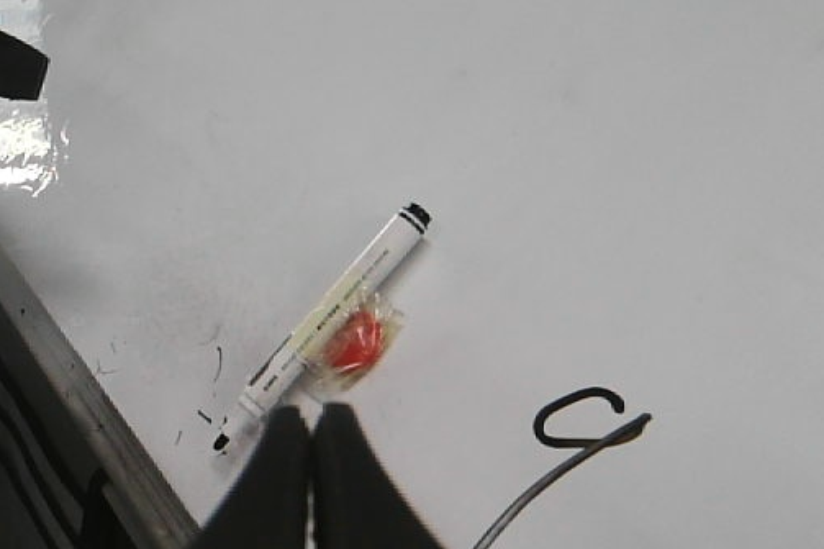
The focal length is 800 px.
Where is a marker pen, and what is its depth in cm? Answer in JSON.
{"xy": [410, 223], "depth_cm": 35.9}
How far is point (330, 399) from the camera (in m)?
0.346
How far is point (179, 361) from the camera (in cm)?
40.0
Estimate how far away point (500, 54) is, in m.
0.396
